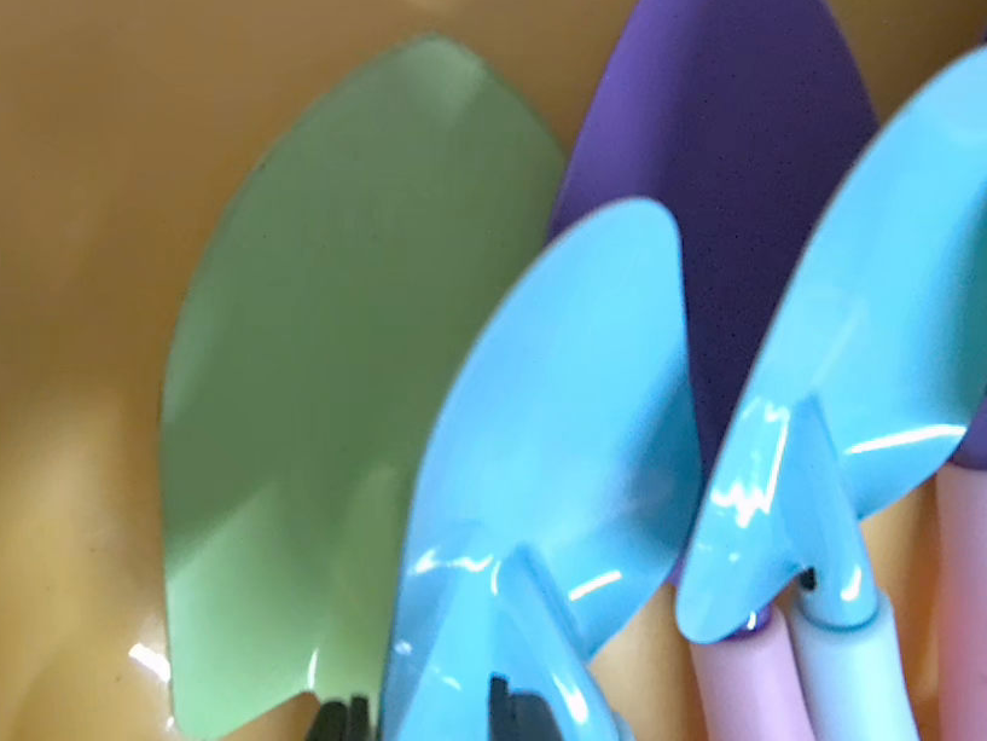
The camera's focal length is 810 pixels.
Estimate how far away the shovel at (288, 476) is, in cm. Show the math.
Physical size: about 10.8 cm
Endpoints: (193, 737), (447, 43)
Size in pixels = sqrt((447 - 193)^2 + (737 - 43)^2) = 739 px
Distance = focal length * physical size / size in pixels = 810 * 10.8 / 739 = 11.8 cm
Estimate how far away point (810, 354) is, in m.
0.118
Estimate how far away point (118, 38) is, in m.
0.101
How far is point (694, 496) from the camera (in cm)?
12.6
